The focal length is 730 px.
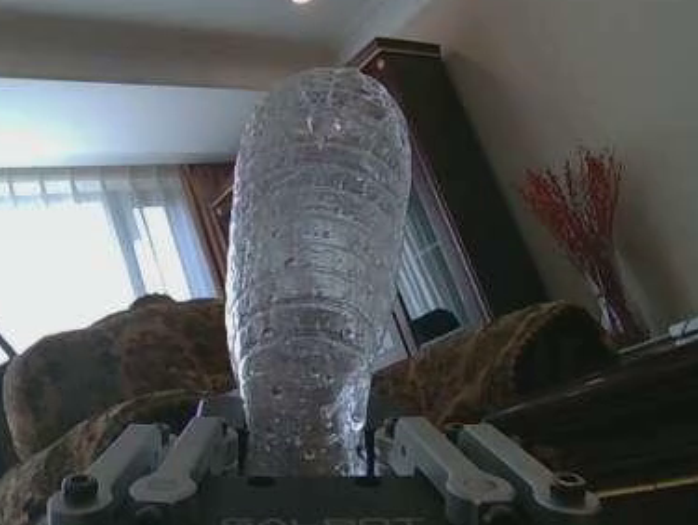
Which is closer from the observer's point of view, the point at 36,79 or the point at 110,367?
the point at 110,367

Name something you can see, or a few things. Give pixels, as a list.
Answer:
- bottle [319, 270]

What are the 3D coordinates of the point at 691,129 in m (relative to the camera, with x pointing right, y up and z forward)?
(1.200, 0.473, 2.713)

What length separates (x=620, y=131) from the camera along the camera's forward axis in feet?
9.495

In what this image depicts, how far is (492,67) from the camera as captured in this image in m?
3.266

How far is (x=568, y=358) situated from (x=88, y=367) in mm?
1019

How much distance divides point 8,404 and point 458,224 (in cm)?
197.7

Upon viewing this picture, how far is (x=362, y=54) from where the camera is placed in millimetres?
3146

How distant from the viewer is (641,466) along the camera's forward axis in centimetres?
68.5

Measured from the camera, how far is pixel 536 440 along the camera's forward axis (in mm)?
730

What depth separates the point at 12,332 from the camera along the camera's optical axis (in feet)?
10.949

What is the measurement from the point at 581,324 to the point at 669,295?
54.80 inches

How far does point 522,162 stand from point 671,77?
67.5 centimetres

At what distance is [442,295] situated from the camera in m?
3.138

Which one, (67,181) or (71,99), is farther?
(67,181)

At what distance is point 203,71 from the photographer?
11.405 ft

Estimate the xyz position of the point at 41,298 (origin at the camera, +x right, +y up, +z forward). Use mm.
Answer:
(-1550, -185, 3531)

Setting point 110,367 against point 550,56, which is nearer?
point 110,367
